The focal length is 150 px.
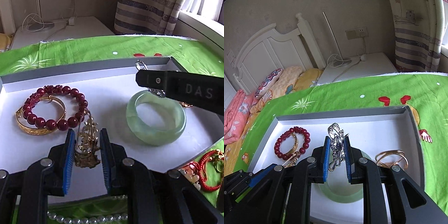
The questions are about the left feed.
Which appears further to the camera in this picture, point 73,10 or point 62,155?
point 73,10

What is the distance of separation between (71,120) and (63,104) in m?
0.034

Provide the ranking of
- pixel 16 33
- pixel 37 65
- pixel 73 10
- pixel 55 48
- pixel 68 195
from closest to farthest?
pixel 68 195 → pixel 37 65 → pixel 55 48 → pixel 16 33 → pixel 73 10

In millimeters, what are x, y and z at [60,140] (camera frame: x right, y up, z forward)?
(-55, -31, 154)

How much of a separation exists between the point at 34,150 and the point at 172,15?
2.013 feet

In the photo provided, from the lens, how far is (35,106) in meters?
0.175

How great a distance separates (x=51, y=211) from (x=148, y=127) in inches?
5.08

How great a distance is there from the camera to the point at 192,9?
0.532 meters

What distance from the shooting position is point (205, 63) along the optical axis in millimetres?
336

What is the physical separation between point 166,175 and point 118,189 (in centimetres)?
2.6

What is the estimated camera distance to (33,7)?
2.147ft

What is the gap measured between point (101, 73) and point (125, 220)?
7.76 inches

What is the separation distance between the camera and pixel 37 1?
0.593 meters

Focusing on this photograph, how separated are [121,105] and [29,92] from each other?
5.03 inches

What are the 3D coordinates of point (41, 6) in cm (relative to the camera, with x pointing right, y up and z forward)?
(-40.5, 63.1, 67.5)

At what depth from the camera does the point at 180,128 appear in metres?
0.167

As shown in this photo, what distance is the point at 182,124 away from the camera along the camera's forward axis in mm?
170

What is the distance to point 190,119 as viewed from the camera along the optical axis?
0.664 ft

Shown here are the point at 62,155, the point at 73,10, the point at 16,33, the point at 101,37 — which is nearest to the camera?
the point at 62,155

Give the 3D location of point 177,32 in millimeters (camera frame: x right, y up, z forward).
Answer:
(298, 327, 545)

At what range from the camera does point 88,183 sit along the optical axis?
0.134 meters

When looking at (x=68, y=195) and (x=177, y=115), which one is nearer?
(x=68, y=195)
